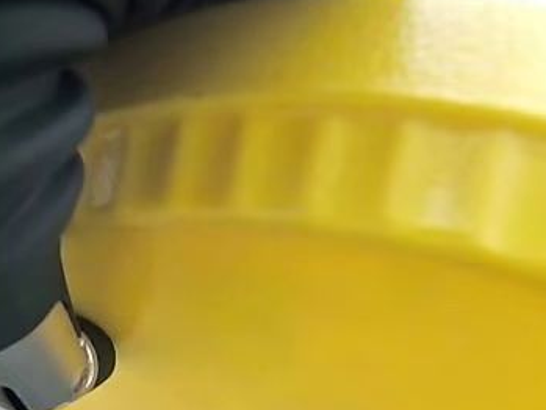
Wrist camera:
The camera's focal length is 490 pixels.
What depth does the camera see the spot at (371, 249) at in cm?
6.3
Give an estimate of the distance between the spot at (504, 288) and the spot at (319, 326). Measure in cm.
3.1
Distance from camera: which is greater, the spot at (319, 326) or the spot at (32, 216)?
spot at (319, 326)
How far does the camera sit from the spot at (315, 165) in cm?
6.3
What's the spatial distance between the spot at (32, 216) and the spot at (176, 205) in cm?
1.9
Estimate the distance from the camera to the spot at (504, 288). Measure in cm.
7.4
